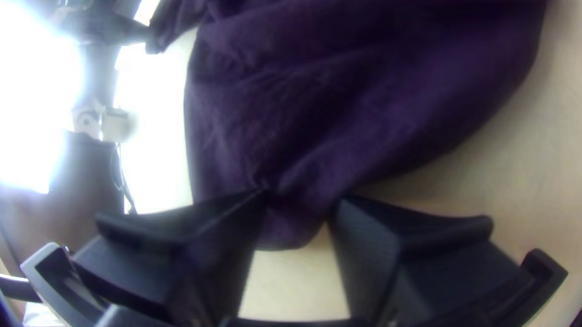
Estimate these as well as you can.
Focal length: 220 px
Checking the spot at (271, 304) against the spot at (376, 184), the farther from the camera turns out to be the spot at (271, 304).
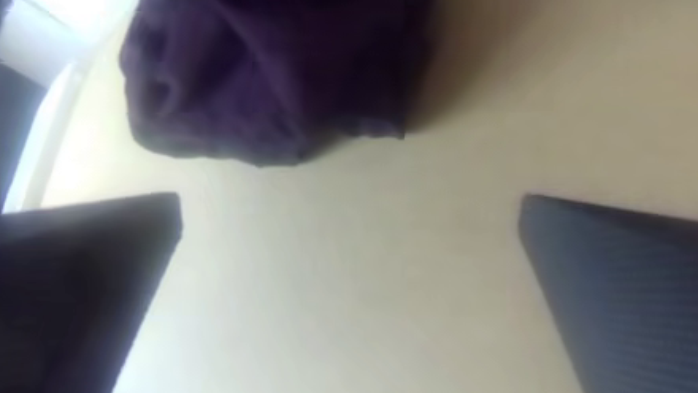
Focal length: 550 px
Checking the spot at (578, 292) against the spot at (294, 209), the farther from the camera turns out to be the spot at (294, 209).
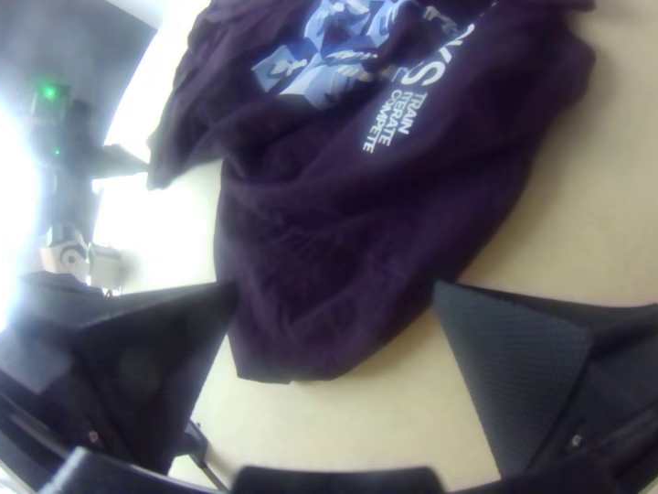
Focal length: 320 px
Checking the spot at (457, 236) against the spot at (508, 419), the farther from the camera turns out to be the spot at (457, 236).
